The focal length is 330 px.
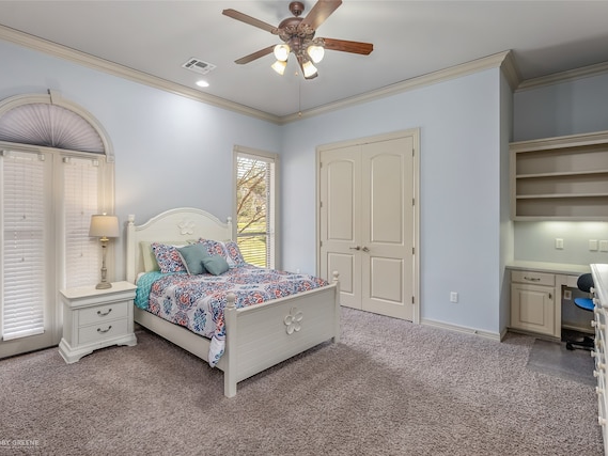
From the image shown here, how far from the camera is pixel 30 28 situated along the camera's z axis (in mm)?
2850

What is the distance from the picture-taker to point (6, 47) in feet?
9.47

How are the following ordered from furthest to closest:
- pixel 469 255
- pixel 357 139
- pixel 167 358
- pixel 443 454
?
pixel 357 139, pixel 469 255, pixel 167 358, pixel 443 454

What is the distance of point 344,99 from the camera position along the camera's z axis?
4536 mm

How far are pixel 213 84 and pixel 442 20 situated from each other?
104 inches

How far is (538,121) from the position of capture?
12.6 feet

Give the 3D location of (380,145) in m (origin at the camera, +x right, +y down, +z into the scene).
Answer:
(1.00, -1.07, 4.26)

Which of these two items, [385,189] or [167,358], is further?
[385,189]

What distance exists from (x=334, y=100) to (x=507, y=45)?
212cm

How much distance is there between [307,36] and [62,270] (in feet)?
10.2

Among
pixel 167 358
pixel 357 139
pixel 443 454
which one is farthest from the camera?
pixel 357 139

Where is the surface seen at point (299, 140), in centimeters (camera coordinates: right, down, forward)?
(-7, -140, 523)

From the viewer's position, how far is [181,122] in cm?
417

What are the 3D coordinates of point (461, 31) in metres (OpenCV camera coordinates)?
(1.40, -1.75, 2.91)

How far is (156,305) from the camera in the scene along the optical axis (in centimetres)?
316

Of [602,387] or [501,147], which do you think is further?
[501,147]

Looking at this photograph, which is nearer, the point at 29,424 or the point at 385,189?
the point at 29,424

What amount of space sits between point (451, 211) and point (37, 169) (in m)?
4.23

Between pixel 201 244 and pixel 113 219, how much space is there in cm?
99

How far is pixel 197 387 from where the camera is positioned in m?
2.47

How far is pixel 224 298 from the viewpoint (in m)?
2.54

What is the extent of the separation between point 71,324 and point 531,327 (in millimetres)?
4534

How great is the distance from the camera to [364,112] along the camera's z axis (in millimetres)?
4427
